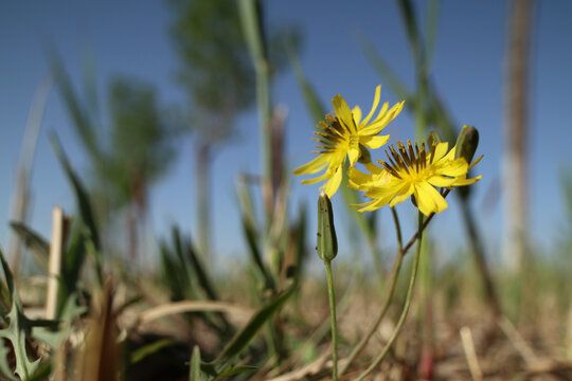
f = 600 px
**Question:** How much farther from the camera is the dry grass stalk at (54, 262) than the slender green stem at (387, 298) in mm? Digits only.
**Answer:** 48

**Question:** Along the viewing direction, how far away is the grass blade at (250, 331) in mm? Digits only.
**Answer:** 116

**Question:** Find the depth of point (418, 163). I need it in mm. Digits only.
**Answer:** 103

**Question:** Find which of the green bud at (326, 230) and the narrow green leaf at (81, 203) lies farther from the camera.
**Answer:** narrow green leaf

**Question:** What's the distance between the slender green stem at (387, 298) and the grass blade at (250, 331) in mm? Digits only.
**Answer:** 29

**Question:** How far away does point (436, 203) sit from the point where this was shot in mm? Digits only.
**Answer:** 97

**Question:** How far away from the viewer does point (325, 152) sit in mm? Digits only.
**Answer:** 116

